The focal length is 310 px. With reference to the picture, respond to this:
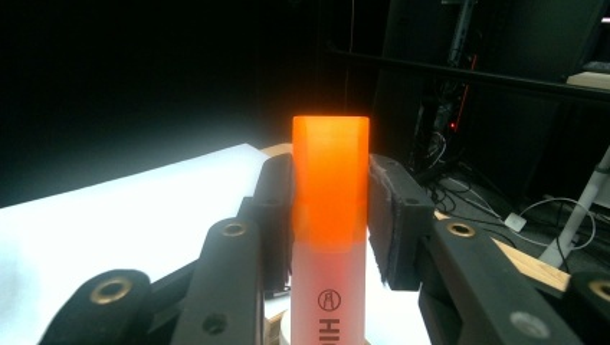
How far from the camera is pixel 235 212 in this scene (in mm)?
376

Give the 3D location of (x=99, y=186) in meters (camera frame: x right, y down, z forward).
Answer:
(-0.281, 0.019, 0.427)

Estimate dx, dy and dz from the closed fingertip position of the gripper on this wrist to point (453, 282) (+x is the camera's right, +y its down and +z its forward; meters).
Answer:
(0.018, 0.014, -0.056)

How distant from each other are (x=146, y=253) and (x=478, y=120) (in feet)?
5.726

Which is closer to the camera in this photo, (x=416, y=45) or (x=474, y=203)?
(x=416, y=45)

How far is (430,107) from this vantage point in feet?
5.571

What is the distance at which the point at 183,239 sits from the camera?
330mm

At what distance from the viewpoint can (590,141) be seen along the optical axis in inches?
45.82

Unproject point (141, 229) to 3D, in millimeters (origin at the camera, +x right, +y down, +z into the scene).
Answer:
(-180, 63, 344)

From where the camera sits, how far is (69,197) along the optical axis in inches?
15.67

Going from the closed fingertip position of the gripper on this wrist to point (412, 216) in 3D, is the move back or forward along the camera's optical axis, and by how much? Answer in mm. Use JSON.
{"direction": "back", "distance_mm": 43}

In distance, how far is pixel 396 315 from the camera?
25.2 centimetres

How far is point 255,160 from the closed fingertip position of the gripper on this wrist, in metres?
0.403

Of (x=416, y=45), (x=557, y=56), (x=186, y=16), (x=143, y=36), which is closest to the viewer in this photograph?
(x=143, y=36)

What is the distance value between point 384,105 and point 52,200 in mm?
1387

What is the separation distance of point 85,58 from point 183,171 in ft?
0.967

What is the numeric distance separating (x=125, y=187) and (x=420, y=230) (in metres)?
0.443

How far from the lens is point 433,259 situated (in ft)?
0.215

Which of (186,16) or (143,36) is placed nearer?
(143,36)

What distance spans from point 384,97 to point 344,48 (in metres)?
0.310

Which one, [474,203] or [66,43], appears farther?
[474,203]

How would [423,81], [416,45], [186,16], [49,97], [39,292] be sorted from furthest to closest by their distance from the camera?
1. [423,81]
2. [416,45]
3. [186,16]
4. [49,97]
5. [39,292]

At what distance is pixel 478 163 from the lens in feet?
5.511

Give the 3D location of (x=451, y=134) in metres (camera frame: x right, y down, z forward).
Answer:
(0.838, -0.216, 1.785)

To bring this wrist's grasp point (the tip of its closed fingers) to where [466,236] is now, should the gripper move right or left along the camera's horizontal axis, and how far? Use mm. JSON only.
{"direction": "right", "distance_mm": 25}

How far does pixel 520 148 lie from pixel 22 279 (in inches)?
65.92

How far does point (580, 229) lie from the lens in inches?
54.11
